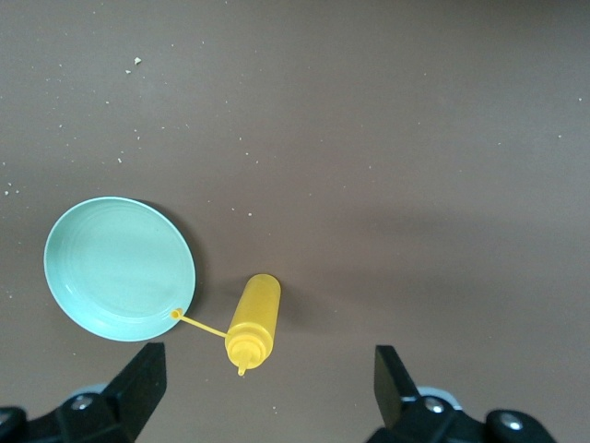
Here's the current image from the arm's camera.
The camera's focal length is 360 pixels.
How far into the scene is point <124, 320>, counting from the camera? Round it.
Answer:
50 cm
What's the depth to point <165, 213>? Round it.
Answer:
47 cm
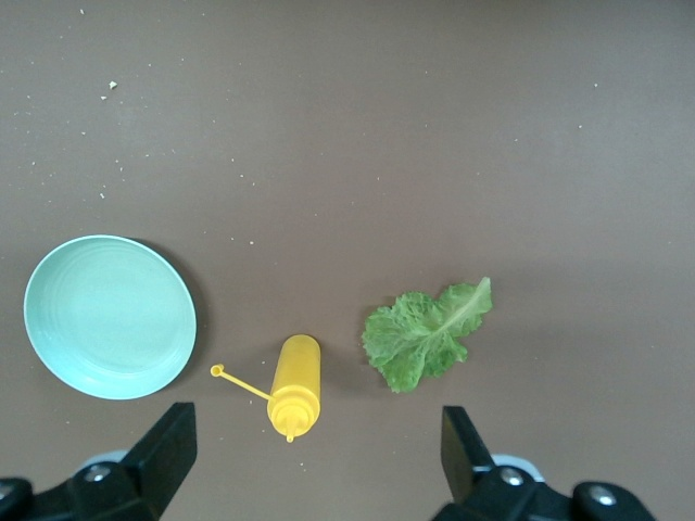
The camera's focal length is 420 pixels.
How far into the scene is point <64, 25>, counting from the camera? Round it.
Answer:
45 cm
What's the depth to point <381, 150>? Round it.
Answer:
47 cm
